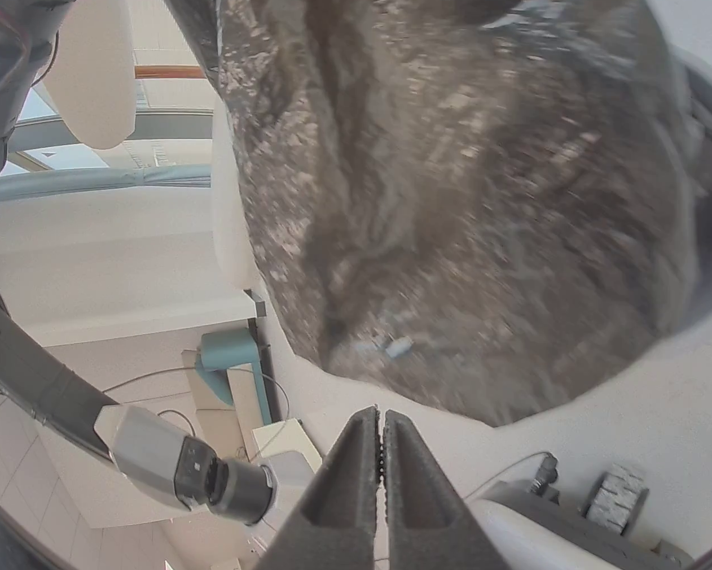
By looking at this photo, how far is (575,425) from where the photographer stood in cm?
37.9

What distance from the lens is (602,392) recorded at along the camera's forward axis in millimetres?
340

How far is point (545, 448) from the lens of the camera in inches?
16.75

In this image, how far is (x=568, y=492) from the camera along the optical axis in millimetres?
378

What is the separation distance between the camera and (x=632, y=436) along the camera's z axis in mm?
292

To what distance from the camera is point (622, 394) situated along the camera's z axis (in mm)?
313

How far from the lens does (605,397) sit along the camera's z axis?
1.104 ft

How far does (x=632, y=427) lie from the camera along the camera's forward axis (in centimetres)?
29.3
